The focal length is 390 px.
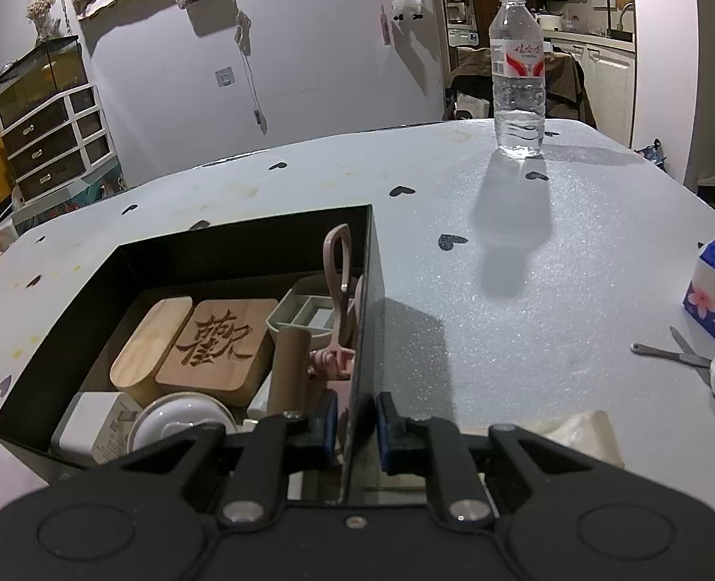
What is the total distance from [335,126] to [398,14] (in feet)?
1.315

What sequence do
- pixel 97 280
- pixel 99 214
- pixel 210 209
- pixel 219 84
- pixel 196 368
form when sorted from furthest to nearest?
pixel 219 84, pixel 99 214, pixel 210 209, pixel 97 280, pixel 196 368

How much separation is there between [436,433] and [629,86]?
2023mm

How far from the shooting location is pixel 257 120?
1.085 m

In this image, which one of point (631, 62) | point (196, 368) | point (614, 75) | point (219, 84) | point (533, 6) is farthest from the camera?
point (533, 6)

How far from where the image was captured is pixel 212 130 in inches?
43.03

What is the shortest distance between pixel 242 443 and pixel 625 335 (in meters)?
0.222

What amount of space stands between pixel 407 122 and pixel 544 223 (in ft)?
3.041

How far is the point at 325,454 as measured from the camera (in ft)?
0.281

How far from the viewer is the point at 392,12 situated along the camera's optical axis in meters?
0.883

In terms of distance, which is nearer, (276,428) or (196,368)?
(276,428)

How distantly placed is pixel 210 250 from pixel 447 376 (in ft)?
0.562

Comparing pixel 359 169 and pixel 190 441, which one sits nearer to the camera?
pixel 190 441

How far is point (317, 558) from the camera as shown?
0.044 meters

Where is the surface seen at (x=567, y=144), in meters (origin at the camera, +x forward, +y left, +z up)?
(0.454, -0.291, 0.206)

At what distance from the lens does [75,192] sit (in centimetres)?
89.0

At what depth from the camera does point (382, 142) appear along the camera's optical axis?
1.752ft

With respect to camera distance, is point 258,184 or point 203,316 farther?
point 258,184

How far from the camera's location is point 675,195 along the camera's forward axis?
319 mm

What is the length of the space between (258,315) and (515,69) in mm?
389

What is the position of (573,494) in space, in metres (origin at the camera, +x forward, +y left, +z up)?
(0.053, -0.038, -0.035)

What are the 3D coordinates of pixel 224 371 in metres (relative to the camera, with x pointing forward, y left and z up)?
(0.196, 0.072, -0.043)

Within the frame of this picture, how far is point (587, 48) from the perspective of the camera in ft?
4.989
